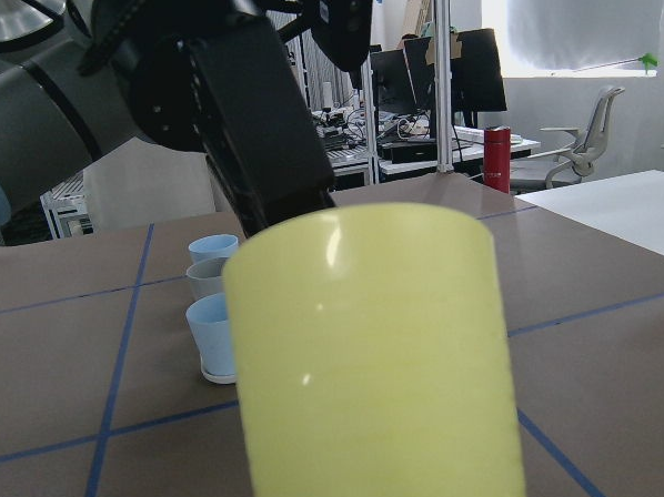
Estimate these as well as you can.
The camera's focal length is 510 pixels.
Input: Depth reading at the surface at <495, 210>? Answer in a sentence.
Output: The camera is 41.9 inches from the surface at <495, 210>.
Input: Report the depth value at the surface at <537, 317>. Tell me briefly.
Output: Roughly 25.7 inches from the viewpoint.
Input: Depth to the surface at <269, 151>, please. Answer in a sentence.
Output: The depth is 8.5 inches.
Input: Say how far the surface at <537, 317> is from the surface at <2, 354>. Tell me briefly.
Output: Somewhere around 28.7 inches.
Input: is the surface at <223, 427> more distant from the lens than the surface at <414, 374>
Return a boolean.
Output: True
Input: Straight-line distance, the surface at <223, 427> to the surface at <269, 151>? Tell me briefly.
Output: Close to 15.3 inches.
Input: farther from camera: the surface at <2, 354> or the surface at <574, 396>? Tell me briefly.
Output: The surface at <2, 354>.
